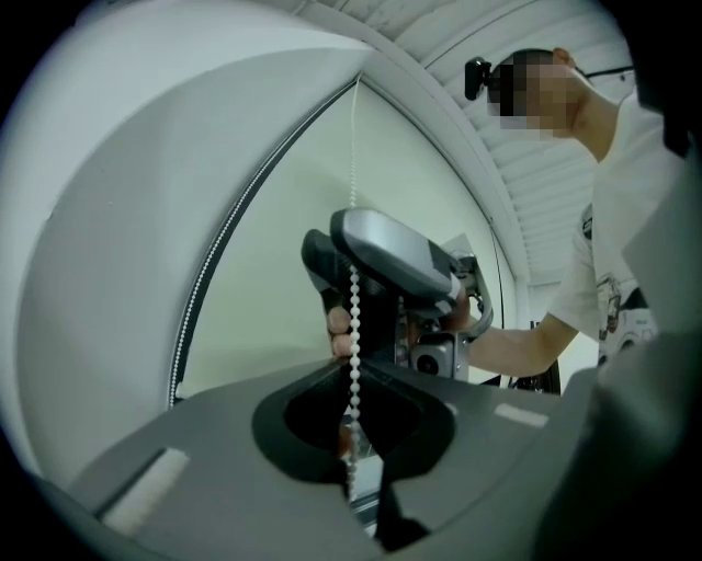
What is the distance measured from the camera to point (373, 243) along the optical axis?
0.222 ft

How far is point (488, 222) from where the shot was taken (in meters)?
1.30

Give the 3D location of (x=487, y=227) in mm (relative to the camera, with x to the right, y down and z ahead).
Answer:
(1262, -473, 1220)

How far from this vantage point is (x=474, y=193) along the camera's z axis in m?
1.08

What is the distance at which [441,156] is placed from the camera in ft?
3.12

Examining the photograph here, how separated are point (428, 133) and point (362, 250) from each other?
4.304ft

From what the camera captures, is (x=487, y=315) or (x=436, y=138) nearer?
(x=487, y=315)

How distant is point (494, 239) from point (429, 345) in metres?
1.83

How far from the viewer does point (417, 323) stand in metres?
0.13

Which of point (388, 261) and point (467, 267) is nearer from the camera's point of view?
point (388, 261)

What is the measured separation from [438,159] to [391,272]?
126.1cm

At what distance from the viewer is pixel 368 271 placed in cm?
7.6

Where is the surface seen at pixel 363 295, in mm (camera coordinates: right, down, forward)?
(11, 13, 127)

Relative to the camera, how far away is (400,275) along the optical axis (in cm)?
7.5

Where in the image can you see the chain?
[353,296]

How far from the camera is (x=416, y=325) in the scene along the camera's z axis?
13.1 cm

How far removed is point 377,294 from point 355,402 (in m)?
0.08
